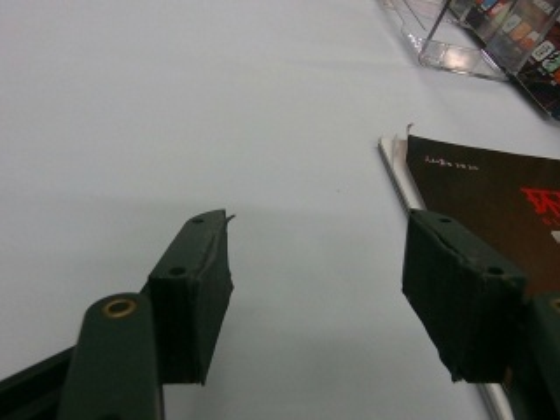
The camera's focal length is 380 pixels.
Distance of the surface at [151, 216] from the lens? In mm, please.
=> It's roughly 139 millimetres from the lens.
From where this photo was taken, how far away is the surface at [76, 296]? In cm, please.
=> Estimated at 11.4 centimetres.
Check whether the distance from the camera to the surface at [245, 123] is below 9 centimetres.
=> no
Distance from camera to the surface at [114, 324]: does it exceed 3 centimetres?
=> yes
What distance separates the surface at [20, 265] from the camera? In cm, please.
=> Maybe 11.7 centimetres.
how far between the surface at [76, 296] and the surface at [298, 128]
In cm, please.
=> About 12.6 centimetres.
